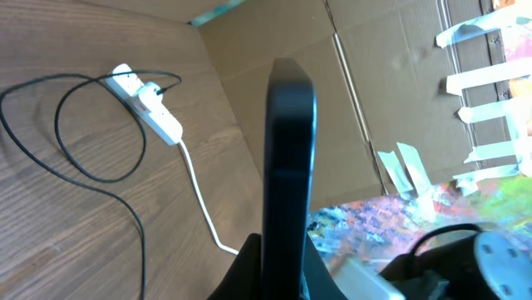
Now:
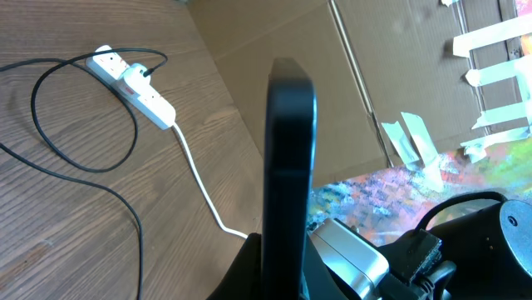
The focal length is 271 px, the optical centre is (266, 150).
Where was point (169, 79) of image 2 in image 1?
[178, 98]
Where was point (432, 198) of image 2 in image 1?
[425, 228]
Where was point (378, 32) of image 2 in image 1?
[378, 66]
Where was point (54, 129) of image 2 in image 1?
[71, 139]
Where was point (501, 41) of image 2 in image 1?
[491, 83]
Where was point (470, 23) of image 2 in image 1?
[462, 65]
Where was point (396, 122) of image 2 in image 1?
[392, 152]
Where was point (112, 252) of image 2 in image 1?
[113, 262]
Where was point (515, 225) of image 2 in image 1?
[489, 253]
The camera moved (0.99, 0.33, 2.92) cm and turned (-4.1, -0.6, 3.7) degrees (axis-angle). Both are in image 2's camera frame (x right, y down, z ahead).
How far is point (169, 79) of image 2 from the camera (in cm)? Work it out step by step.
Same point in image 1: (178, 98)
Lens distortion: small
Corrected for the turn = (178, 98) rotated by (4.1, 0.6, -3.7) degrees = (176, 84)
Disparity in x = 176 − 169 = 7 px, too small to triangulate
Depth by eye ≈ 71.3 cm
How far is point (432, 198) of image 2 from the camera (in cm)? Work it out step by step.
Same point in image 1: (425, 228)
Lens distortion: small
Corrected for the turn = (425, 228) rotated by (4.1, 0.6, -3.7) degrees = (430, 197)
Disparity in x = 430 − 432 = -2 px, too small to triangulate
Depth by eye ≈ 100.2 cm
